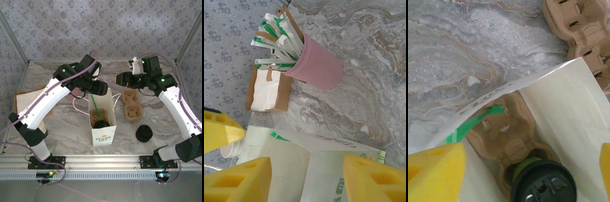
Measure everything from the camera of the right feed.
<question>Of the white bag seen at 568,104 and the coffee cup seen at 544,184, which is nearer to your fingertips?</question>
<answer>white bag</answer>
<question>Where's the brown cup carrier seen at 509,129 relative to the claw, left or right?</question>
<answer>left</answer>
<question>Compute the depth of the brown cup carrier seen at 509,129 in camera coordinates. (Unit: cm)</question>
<answer>36.1</answer>
